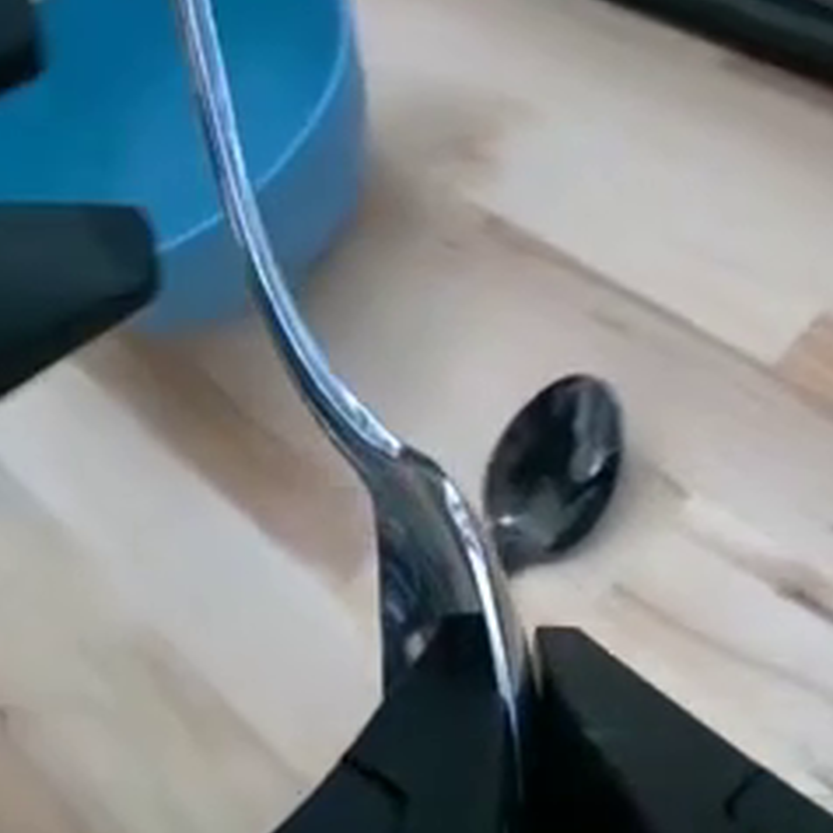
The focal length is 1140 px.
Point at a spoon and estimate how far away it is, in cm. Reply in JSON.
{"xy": [558, 456], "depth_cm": 31.7}
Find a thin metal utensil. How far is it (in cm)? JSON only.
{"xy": [432, 540], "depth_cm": 10.5}
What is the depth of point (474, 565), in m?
0.10
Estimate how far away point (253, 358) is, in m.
0.39
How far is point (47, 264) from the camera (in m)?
0.14
